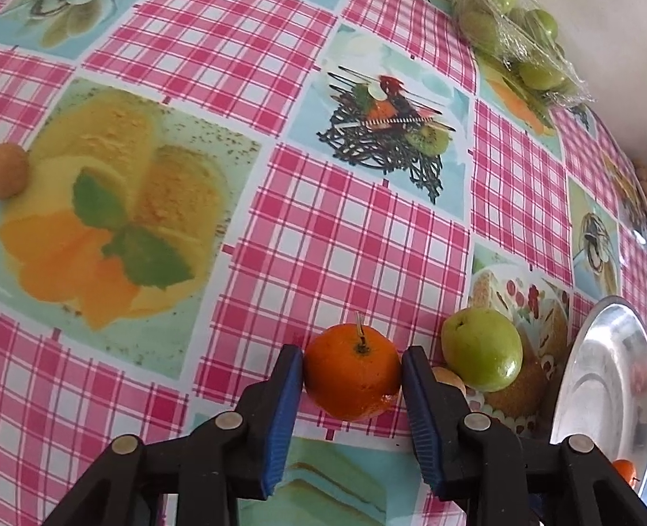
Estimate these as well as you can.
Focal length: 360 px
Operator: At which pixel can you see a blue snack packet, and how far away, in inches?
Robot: no blue snack packet in view
Operator: depth of the spot at pixel <185, 254>
(in inches) Digits only.
Robot: 5.6
Operator: Where along the depth axis is the spot at pixel <631, 148>, counting from the camera? (in inches) Digits only.
Robot: 15.8
Operator: At which pixel can you see a tangerine, and how far away, in inches?
Robot: <351, 370>, 4.6 inches
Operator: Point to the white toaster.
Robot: white toaster not visible
